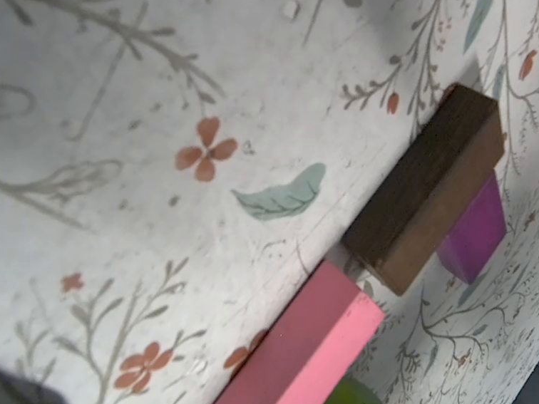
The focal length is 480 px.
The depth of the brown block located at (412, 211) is one hundred thirty-eight millimetres.
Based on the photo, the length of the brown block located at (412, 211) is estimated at sixty millimetres.
